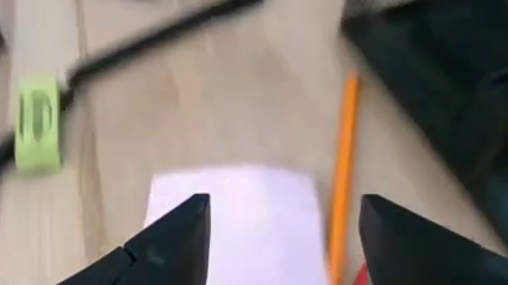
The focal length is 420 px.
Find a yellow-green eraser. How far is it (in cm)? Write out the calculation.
Location: (38, 115)
Edges: (37, 78), (37, 172)
Span in pixels = 172 − 78 = 94 px
True span ≈ 5.0 cm
Distance = focal length × true span ÷ span in pixels = 420 × 5.0 ÷ 94 = 22.3 cm
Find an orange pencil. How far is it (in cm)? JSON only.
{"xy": [339, 219], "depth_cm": 17.9}
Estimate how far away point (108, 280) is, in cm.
6.2
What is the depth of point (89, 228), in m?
0.187
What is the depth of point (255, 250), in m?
0.175
